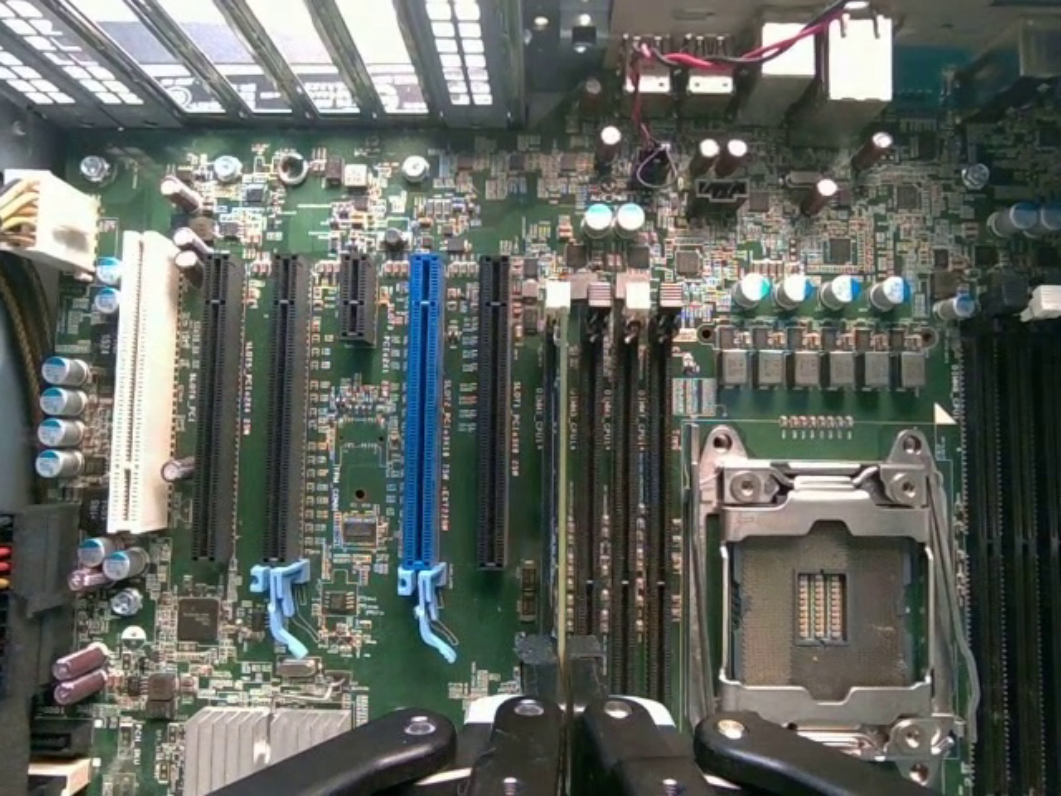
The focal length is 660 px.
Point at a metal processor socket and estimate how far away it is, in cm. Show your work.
Location: (819, 582)
Edges: (720, 600), (944, 600)
Apparent span = 944 − 720 = 224 px
True span ≈ 6.5 cm
Depth = focal length × true span ÷ apparent span = 660 × 6.5 ÷ 224 = 19.2 cm
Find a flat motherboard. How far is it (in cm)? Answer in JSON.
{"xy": [330, 216], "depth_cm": 20.0}
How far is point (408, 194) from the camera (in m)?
0.201
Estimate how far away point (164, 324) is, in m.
0.192
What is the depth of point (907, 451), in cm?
19.2
